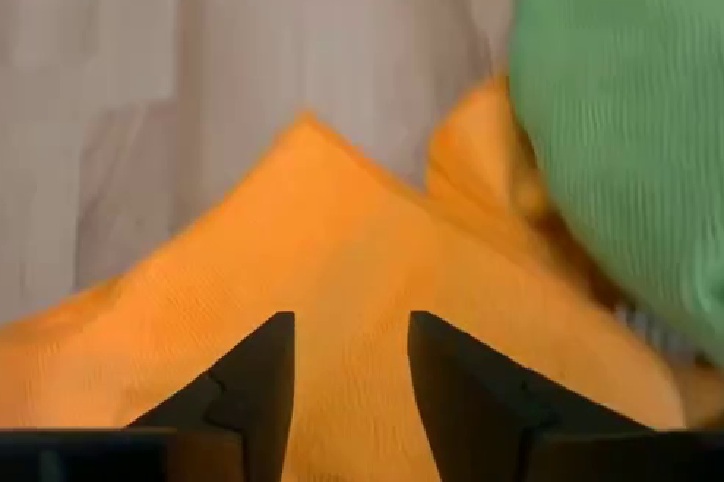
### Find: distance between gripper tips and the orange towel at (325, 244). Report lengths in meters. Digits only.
0.066

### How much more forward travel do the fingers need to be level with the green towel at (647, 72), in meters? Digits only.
0.059

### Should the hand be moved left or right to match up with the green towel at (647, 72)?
right

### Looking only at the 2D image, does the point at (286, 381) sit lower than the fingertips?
yes

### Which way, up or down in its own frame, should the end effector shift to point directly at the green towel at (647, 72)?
up

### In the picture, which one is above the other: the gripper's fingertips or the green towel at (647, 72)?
the green towel at (647, 72)

